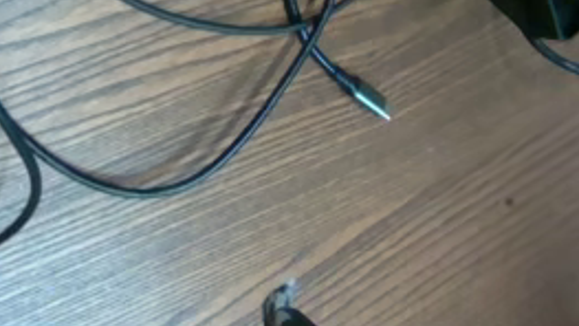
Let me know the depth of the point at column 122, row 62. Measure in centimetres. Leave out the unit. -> 30.7
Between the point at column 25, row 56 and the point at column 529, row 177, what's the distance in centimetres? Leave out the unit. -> 32.2
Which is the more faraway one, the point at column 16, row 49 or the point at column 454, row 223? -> point at column 454, row 223
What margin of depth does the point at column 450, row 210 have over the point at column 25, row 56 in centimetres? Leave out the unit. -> 16.8
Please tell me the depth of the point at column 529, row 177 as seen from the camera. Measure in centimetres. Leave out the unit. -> 47.8
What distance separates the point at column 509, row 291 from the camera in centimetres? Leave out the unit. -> 50.1
